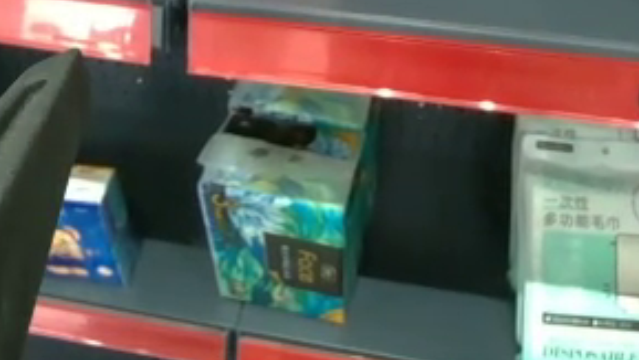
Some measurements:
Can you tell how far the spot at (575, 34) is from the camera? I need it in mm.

That's 422 mm.

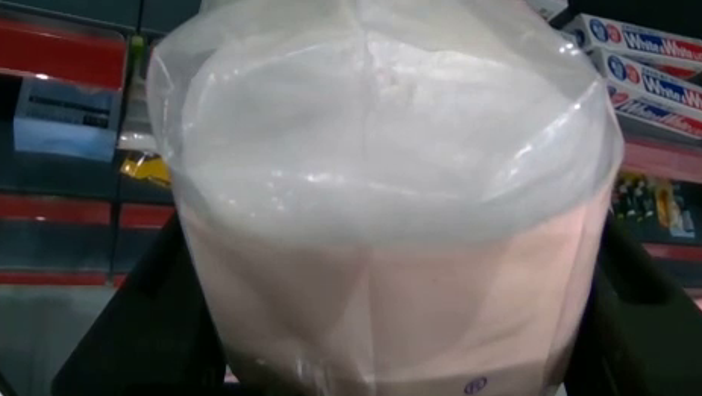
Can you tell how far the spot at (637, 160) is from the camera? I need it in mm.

That's 549 mm.

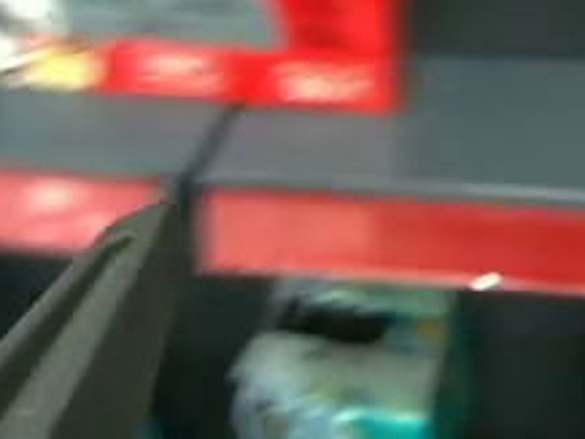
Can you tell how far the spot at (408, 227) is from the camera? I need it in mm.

That's 421 mm.

